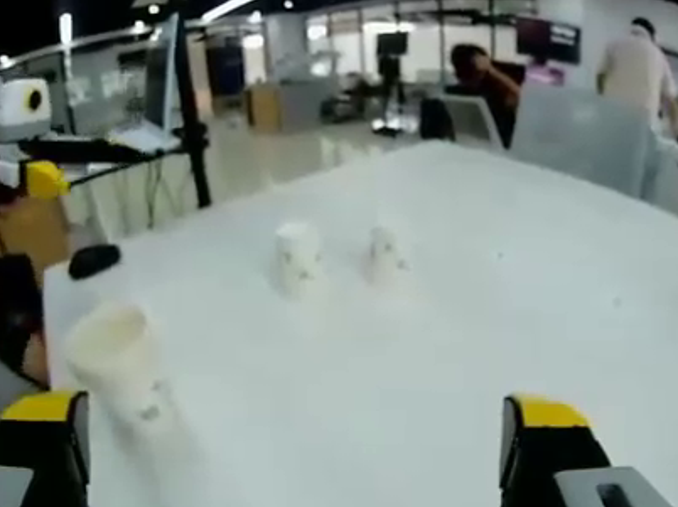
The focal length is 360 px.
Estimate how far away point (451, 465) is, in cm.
21.4
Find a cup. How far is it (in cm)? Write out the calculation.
Position in the image: (301, 273)
Opposite edges: (293, 222), (303, 297)
Apparent size = √((303 − 293)² + (297 − 222)²) = 76 px
Actual size ≈ 9.0 cm
Distance from the camera = focal length × actual size / apparent size = 360 × 9.0 / 76 = 42.6 cm
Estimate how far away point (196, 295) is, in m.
0.45
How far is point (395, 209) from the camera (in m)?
0.64
